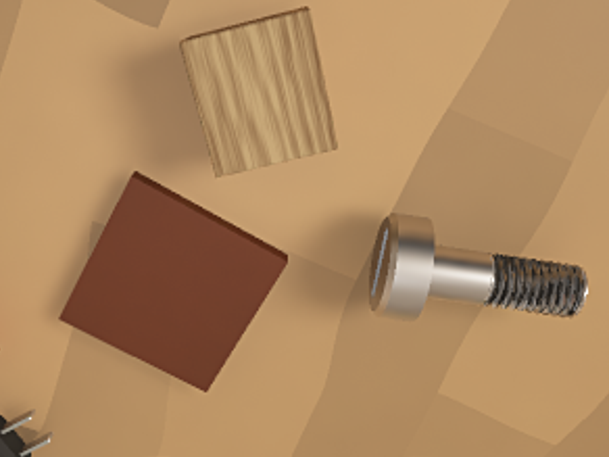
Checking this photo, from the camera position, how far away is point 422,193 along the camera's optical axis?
0.900 feet

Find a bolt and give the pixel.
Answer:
[464,276]

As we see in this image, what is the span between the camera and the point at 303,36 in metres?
0.226

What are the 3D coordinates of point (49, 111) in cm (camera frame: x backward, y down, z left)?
(-26.0, -4.1, 9.1)

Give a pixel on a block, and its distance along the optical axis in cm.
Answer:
[259,92], 23.0 cm

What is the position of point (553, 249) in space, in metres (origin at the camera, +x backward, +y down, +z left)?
(-0.283, 0.009, -0.095)

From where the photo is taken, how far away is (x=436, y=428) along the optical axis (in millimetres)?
306

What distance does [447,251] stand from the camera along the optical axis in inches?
10.17

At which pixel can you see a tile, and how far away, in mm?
[172, 282], 273 mm

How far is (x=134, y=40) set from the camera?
0.834 feet

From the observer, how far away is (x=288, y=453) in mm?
308

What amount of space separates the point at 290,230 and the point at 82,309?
0.282 feet

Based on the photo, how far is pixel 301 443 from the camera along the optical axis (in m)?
0.306

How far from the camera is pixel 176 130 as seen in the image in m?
0.264
